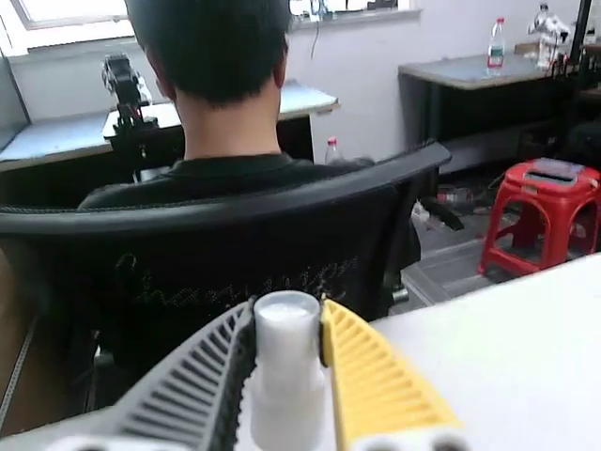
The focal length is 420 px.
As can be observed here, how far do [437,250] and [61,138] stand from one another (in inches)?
55.94

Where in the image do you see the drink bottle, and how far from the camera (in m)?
(495, 45), 1.759 m

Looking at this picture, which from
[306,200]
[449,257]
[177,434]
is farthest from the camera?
[449,257]

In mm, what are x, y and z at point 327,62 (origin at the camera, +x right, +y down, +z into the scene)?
(110, -734, 1901)

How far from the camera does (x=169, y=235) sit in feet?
1.42

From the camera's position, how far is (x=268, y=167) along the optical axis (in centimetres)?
48.4

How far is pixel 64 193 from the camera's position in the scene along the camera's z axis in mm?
1431

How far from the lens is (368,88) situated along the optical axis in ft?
6.61

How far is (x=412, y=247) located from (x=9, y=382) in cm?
92.7

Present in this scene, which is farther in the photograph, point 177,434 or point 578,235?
point 578,235

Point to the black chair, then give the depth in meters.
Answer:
[236,276], 0.495 meters

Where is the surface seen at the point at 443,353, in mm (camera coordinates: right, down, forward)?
(138, 124, 416)

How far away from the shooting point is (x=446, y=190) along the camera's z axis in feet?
7.06

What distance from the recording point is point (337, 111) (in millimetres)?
2016

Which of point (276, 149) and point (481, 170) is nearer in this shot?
point (276, 149)

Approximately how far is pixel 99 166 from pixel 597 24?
6.222 ft

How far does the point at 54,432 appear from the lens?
382 millimetres

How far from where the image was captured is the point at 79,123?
1514mm

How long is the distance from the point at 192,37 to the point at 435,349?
396 millimetres
